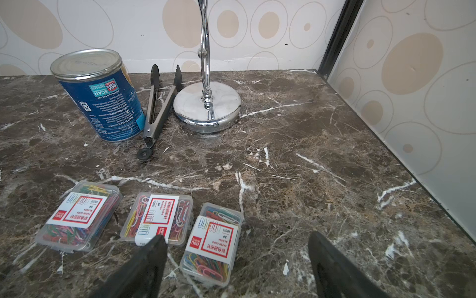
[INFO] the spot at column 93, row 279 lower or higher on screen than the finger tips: lower
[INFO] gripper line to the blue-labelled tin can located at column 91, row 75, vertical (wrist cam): 7.0 cm up
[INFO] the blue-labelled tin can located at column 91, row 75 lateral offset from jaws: 19.2 cm left
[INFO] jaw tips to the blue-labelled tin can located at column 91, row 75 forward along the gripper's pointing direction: 16.9 cm
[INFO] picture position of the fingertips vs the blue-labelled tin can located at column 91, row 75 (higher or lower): lower
